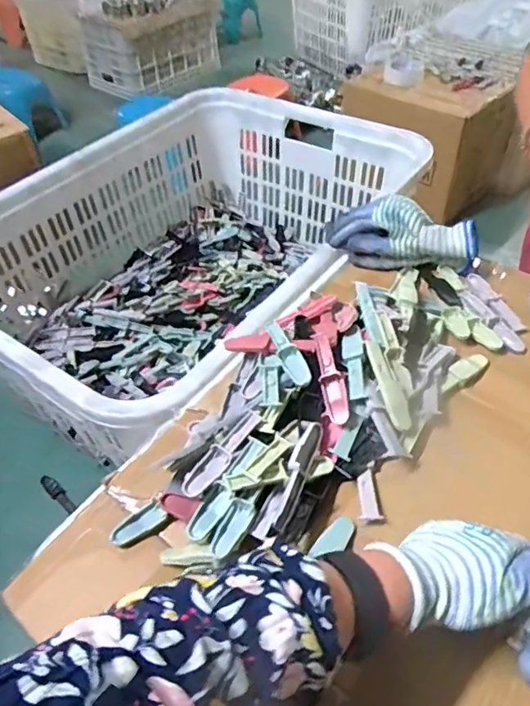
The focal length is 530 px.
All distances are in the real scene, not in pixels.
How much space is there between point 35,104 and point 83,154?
41.12 inches

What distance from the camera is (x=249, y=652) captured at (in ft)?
0.874

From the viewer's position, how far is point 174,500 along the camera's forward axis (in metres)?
0.481

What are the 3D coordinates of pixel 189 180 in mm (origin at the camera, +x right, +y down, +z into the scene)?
(-183, -418, 1273)

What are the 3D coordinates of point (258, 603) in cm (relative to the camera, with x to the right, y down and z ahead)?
(-0.4, 13.6, 28.6)

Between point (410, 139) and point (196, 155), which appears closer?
point (410, 139)

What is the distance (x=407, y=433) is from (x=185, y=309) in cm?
73.4

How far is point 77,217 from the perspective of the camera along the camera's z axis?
105.5cm

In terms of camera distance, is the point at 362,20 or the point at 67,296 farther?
the point at 362,20

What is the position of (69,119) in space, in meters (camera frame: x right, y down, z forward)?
(-0.735, -0.876, 1.974)

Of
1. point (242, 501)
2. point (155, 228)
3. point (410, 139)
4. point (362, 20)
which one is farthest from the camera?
point (362, 20)

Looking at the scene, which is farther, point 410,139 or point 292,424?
point 410,139

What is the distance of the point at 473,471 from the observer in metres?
0.601

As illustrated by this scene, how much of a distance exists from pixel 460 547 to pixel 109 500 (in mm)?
310

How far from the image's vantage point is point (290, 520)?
1.505ft

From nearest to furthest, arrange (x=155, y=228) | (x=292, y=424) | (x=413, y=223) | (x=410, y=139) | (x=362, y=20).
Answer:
(x=292, y=424) → (x=413, y=223) → (x=410, y=139) → (x=155, y=228) → (x=362, y=20)

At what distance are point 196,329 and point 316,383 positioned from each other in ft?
2.162

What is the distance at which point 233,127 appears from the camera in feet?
4.078

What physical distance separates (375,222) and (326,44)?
6.358 ft

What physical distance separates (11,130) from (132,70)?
1154mm

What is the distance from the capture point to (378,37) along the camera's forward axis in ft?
7.128

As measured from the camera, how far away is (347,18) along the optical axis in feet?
6.999

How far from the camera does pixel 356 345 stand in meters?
0.572
